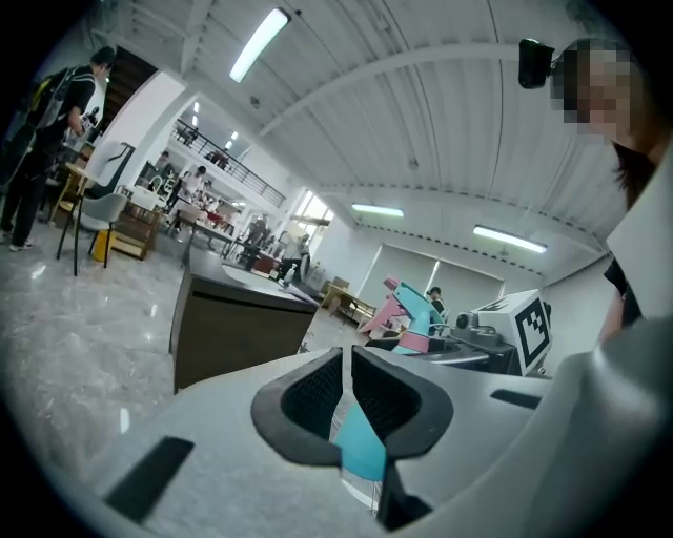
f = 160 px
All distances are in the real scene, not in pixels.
spatial distance the spot at pixel x=470, y=282 to the spot at pixel x=384, y=265: 2.4 m.
farther object (the spot at pixel x=463, y=215 | the spot at pixel x=408, y=221): The spot at pixel x=408, y=221.
Distance (the spot at pixel x=408, y=221, the spot at pixel x=207, y=281): 3.9 m.
distance the spot at pixel x=421, y=243 to the spot at pixel x=463, y=215: 1.8 m.
the spot at pixel x=421, y=243 z distance from camera: 4.1 m.
